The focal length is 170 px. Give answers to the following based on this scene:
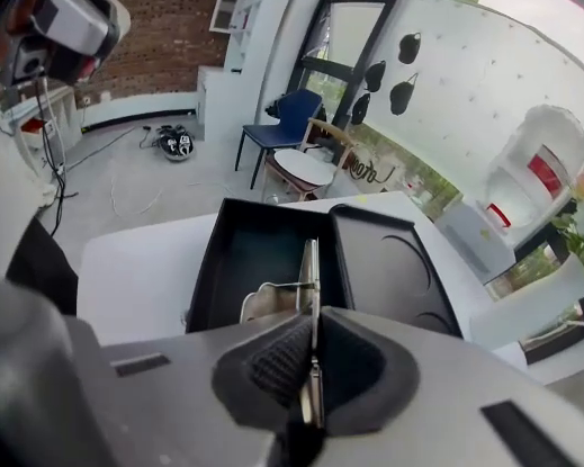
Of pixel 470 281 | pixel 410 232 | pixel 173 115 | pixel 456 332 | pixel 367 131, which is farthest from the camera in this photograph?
pixel 173 115

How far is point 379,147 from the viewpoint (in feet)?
3.729

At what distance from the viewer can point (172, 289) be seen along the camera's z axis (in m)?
0.166

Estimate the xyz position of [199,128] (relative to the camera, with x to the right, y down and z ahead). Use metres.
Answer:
(-1.237, -1.323, 1.880)

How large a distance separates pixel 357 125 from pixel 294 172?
2.670 ft

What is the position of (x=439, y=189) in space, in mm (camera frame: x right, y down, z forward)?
(1022, -300, 897)

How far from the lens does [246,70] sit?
50.64 inches

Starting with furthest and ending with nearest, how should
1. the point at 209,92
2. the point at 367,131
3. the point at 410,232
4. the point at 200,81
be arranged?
the point at 200,81
the point at 209,92
the point at 367,131
the point at 410,232

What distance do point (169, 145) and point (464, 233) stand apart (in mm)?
2118

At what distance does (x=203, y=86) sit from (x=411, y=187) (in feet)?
8.228

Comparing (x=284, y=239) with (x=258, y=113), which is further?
(x=258, y=113)

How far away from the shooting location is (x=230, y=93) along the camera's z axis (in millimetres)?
1425

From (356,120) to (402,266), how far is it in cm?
149.0

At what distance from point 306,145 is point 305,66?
3.592ft

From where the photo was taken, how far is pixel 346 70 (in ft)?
3.455

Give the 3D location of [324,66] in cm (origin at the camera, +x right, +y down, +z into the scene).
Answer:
(26.3, -162.7, 120.6)

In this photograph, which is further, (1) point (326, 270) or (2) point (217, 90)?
(2) point (217, 90)

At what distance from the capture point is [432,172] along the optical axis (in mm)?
890

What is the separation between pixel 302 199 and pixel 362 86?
3.629 feet

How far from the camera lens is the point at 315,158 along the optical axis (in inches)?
49.94

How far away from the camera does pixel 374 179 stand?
3.390ft

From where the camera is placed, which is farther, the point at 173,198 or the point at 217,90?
the point at 217,90

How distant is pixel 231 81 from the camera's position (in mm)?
1325
